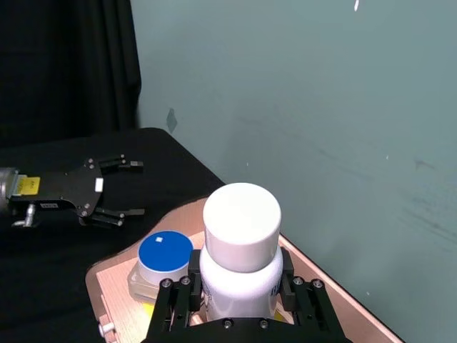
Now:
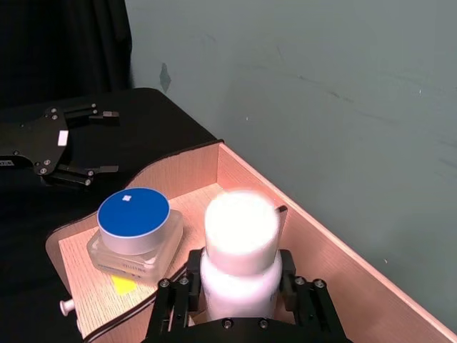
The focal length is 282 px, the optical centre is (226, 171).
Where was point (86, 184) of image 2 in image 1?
[119, 224]
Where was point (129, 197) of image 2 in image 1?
[161, 239]
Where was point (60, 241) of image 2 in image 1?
[97, 274]
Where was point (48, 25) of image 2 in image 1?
[67, 71]
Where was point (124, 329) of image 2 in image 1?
out of view
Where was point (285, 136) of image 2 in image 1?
[281, 181]
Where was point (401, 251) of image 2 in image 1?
[379, 284]
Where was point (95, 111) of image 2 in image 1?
[123, 161]
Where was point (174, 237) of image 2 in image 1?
hidden
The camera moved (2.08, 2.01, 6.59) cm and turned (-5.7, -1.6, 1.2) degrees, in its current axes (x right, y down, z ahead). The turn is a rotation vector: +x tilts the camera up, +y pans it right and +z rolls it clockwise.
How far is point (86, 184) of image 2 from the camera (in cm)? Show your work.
Match in image 1: (119, 224)
Lens distortion: small
Without the rotation = (119, 224) rotated by (5.7, 1.6, -1.2) degrees = (130, 197)
Parallax in x = 130 - 86 = 44 px
Pixels from centre = 130 - 226 = -96 px
Depth = (focal length × move right - pixels from centre × move ahead) / parallax = (282 × 2.08 - (-96) × 6.59) / 44 = (586.56 - (-632.64)) / 44 = 1219.2 / 44 = 27.7 cm
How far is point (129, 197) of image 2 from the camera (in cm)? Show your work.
Match in image 1: (161, 239)
Lens distortion: small
Without the rotation = (161, 239) rotated by (5.7, 1.6, -1.2) degrees = (171, 211)
Parallax in x = 171 - 129 = 42 px
Pixels from centre = 171 - 226 = -55 px
Depth = (focal length × move right - pixels from centre × move ahead) / parallax = (282 × 2.08 - (-55) × 6.59) / 42 = (586.56 - (-362.45)) / 42 = 949.01 / 42 = 22.6 cm
